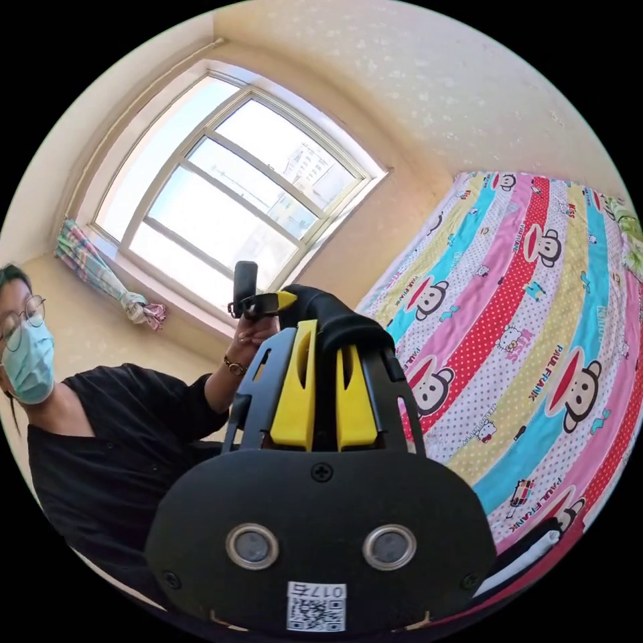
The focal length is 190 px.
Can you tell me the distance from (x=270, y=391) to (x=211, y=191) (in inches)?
64.24

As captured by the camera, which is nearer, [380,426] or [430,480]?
[430,480]

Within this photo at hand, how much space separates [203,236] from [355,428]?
162.0cm

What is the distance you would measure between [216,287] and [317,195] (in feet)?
3.59

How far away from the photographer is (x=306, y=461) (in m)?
0.05

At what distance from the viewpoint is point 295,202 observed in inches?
49.29

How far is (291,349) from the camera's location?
9.6 centimetres

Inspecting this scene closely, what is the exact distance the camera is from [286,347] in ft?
0.32

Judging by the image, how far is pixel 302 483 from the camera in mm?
41

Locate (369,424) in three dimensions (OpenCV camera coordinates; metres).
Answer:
(0.018, 0.036, 0.063)

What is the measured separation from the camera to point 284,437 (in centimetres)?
5.9

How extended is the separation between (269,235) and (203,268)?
0.59 m

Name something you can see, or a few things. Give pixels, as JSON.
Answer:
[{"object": "bed", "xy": [536, 321]}, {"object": "window", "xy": [228, 194]}, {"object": "pants", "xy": [333, 314]}]

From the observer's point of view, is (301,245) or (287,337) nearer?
(287,337)

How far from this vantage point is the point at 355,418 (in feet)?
0.21

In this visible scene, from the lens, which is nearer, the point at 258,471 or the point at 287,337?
the point at 258,471

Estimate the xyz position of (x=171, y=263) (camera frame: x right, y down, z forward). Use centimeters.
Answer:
(-120.5, -52.4, 115.2)

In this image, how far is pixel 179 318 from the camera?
1.16 meters
